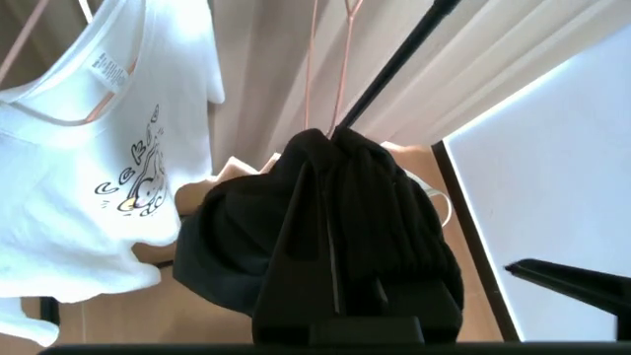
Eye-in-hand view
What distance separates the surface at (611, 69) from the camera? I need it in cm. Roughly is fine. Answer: It's roughly 99 cm from the lens.
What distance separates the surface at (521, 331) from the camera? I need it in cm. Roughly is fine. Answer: It's roughly 142 cm from the lens.
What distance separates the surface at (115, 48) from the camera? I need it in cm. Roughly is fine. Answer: It's roughly 34 cm from the lens.
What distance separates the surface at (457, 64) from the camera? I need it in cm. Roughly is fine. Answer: It's roughly 95 cm from the lens.
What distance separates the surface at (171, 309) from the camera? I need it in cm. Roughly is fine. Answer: It's roughly 113 cm from the lens.
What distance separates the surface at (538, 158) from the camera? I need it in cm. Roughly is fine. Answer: It's roughly 123 cm from the lens.
